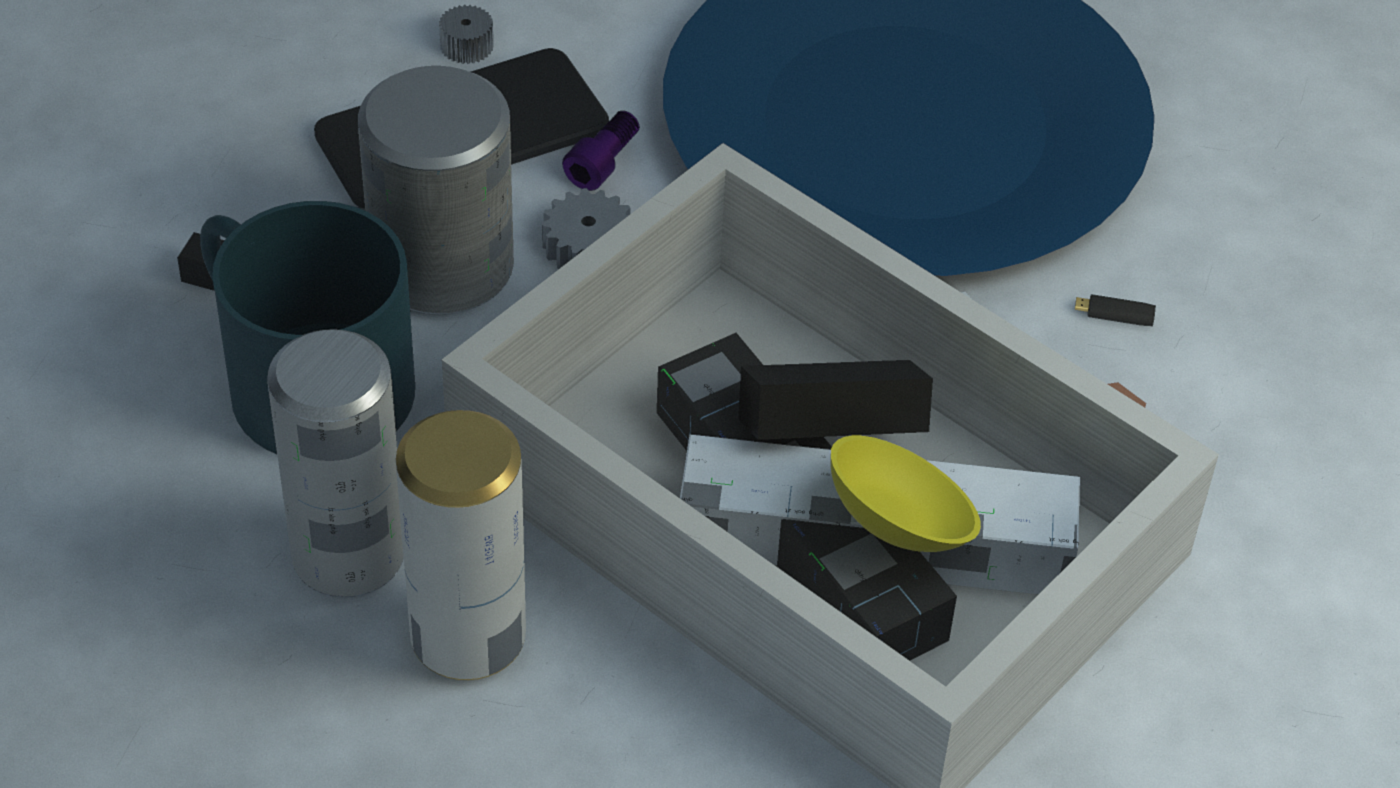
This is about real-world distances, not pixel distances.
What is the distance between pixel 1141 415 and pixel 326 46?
52.9 centimetres

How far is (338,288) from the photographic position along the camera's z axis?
1.323 m

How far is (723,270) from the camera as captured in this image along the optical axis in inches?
54.22

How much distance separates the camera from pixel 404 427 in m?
1.304

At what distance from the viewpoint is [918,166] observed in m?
1.432

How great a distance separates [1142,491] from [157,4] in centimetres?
65.0

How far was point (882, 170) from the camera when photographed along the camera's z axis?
143.0 centimetres

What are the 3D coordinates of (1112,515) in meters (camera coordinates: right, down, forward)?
(0.197, 0.058, 1.270)

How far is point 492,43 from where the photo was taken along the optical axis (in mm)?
1484

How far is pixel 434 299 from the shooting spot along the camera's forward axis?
1341mm

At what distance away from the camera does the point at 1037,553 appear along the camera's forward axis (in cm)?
122.2

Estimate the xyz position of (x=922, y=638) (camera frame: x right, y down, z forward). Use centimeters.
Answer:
(10.1, 11.1, 120.9)

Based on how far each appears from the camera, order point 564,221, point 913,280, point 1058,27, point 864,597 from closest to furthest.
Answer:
point 864,597
point 913,280
point 564,221
point 1058,27

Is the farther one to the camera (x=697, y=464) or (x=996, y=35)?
(x=996, y=35)

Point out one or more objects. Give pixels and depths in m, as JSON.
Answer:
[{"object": "mug", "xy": [305, 293], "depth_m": 1.324}, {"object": "can", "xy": [463, 543], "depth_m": 1.126}]

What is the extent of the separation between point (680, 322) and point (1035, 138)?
240 millimetres

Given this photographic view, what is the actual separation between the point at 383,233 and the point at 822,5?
0.354m

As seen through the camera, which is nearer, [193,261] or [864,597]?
[864,597]
